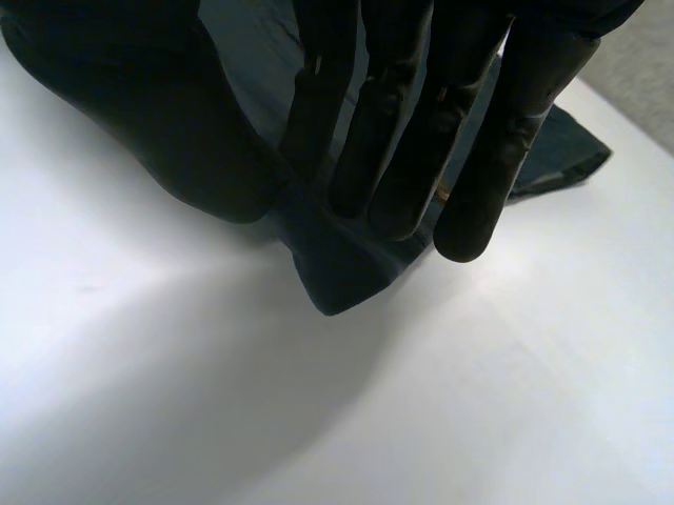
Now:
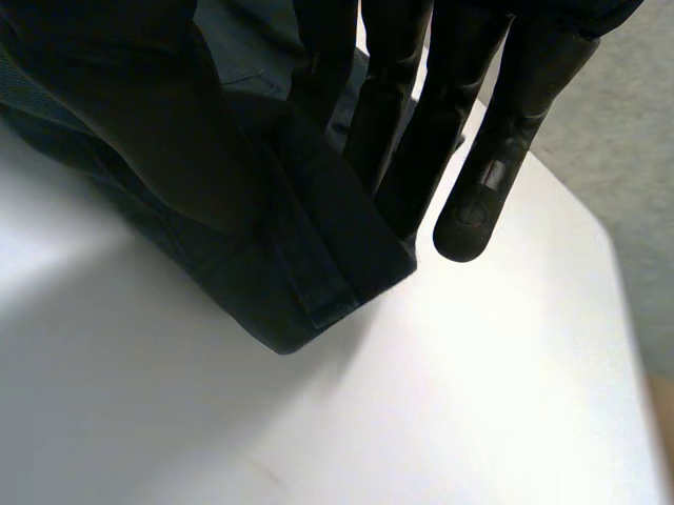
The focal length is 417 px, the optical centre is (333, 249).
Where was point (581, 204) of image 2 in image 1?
out of view
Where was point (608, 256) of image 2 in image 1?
out of view
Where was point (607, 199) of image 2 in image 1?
out of view
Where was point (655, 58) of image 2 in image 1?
out of view
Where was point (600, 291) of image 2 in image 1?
out of view
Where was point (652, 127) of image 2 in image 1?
out of view
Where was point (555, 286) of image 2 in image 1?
out of view
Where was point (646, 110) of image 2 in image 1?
out of view
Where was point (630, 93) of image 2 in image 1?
out of view
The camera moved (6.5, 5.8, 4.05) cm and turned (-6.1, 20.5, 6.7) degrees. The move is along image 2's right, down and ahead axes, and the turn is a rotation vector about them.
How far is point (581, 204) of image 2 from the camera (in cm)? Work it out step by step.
In image 1: out of view, so can't triangulate
Depth: about 64.5 cm
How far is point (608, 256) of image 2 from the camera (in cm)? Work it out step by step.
In image 1: out of view, so can't triangulate
Depth: about 58.9 cm
